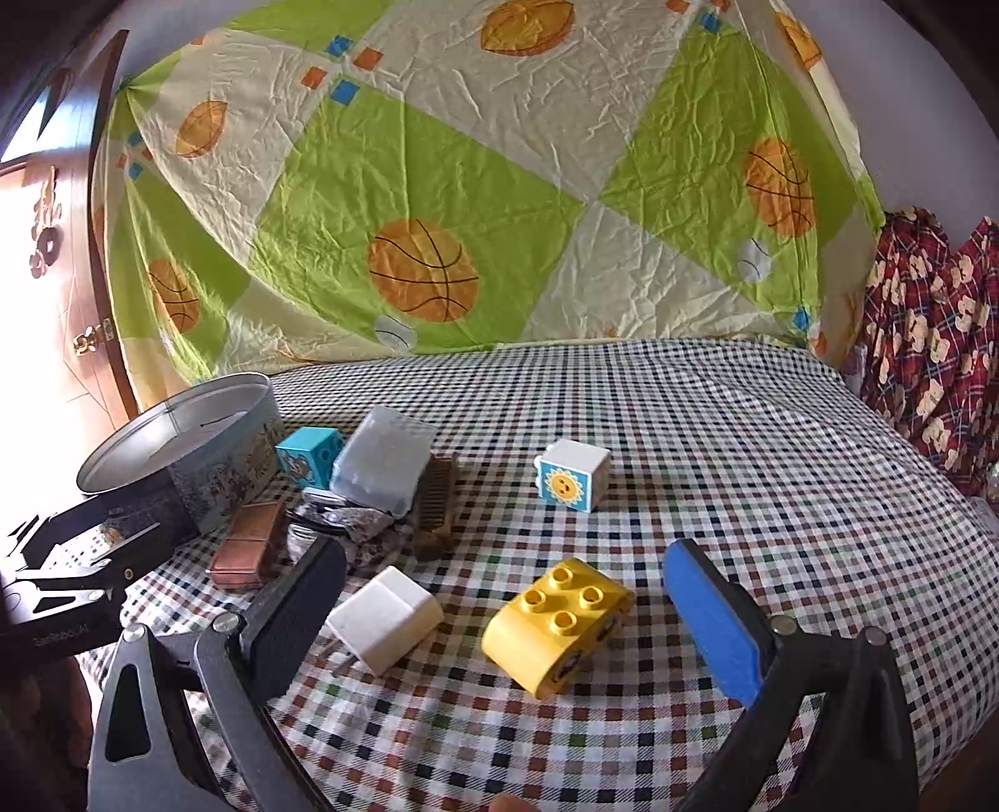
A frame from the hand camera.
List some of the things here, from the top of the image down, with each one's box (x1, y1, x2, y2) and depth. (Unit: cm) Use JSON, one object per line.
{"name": "translucent plastic container", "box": [330, 406, 437, 518], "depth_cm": 23.0}
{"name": "blue toy cube", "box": [275, 427, 344, 488], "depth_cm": 22.7}
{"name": "white sun print cube", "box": [534, 439, 610, 512], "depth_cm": 23.0}
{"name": "wooden brush", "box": [412, 455, 457, 561], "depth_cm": 23.2}
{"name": "crumpled patterned cloth", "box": [287, 500, 405, 575], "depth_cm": 20.0}
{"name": "brown leather wallet", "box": [207, 502, 285, 590], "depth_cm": 19.1}
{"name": "yellow toy block", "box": [481, 558, 634, 700], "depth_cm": 12.5}
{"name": "white block", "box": [326, 567, 443, 676], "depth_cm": 15.1}

